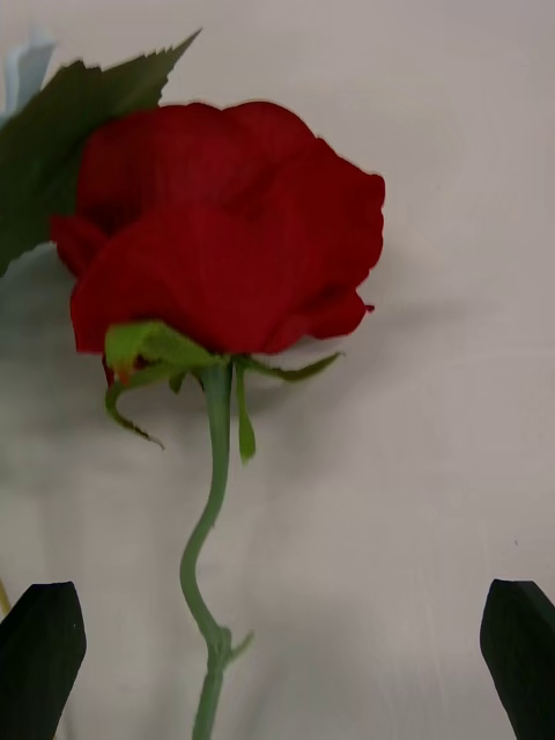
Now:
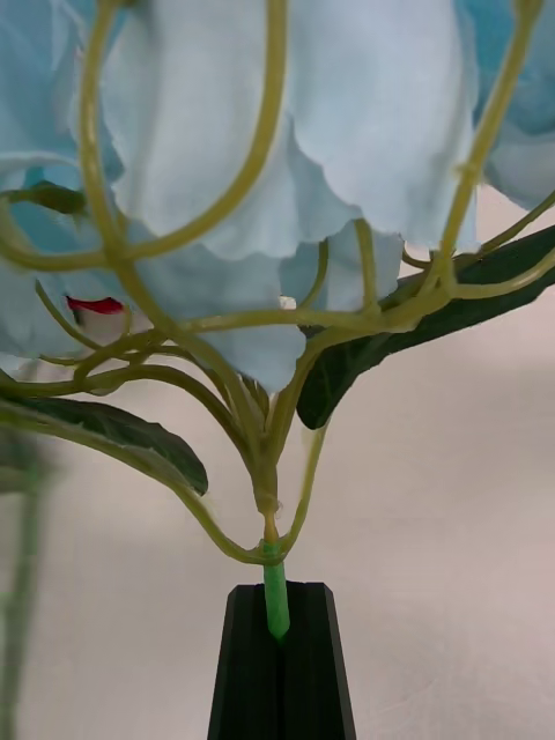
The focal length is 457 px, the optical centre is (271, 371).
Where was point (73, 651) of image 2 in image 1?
out of view
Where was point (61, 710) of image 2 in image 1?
out of view
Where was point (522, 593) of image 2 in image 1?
[305, 409]
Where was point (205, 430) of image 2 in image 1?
out of view
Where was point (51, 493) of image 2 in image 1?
out of view
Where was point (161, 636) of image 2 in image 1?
out of view
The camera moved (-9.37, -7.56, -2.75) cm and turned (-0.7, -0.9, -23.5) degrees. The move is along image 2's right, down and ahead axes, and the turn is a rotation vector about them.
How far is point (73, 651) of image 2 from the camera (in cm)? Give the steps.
Match in image 1: out of view, so can't triangulate
Depth ≈ 19.3 cm
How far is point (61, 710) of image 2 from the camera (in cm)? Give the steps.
Match in image 1: out of view, so can't triangulate
Depth ≈ 19.2 cm
